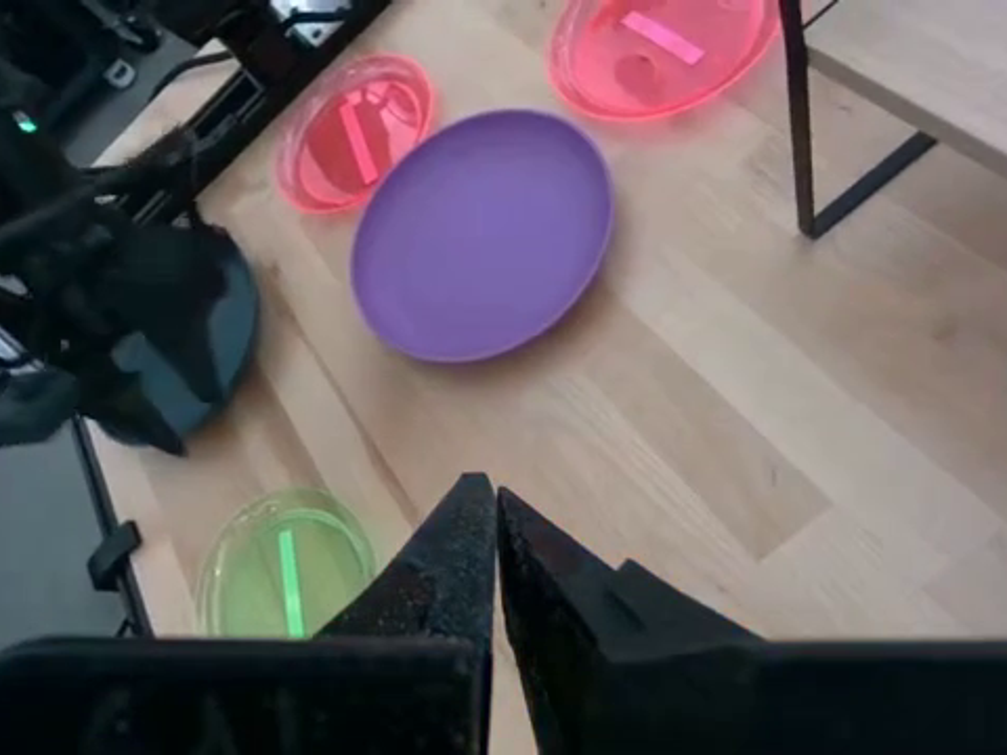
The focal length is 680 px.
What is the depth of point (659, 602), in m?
0.07
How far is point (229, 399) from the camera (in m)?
0.56
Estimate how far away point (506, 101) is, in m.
0.52
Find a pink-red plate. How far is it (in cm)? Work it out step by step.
Location: (649, 55)
Endpoints: (550, 59), (758, 59)
Size in pixels = 758 - 550 = 208 px
Physical size ≈ 14.5 cm
Depth = focal length × physical size / size in pixels = 680 × 14.5 / 208 = 47.4 cm
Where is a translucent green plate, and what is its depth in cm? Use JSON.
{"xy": [290, 567], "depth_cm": 47.8}
